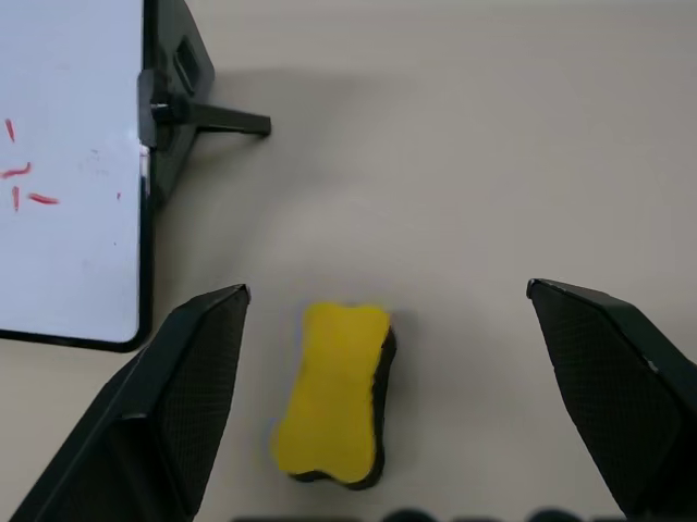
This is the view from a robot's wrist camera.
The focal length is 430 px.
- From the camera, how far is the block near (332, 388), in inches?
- 6.5 in
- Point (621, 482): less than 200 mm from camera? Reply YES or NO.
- YES
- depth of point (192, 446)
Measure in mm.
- 69 mm
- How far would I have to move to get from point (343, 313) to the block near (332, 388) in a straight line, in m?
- 0.031 m
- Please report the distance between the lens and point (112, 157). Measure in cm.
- 18.4 cm
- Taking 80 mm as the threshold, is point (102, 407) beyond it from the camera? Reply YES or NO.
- NO
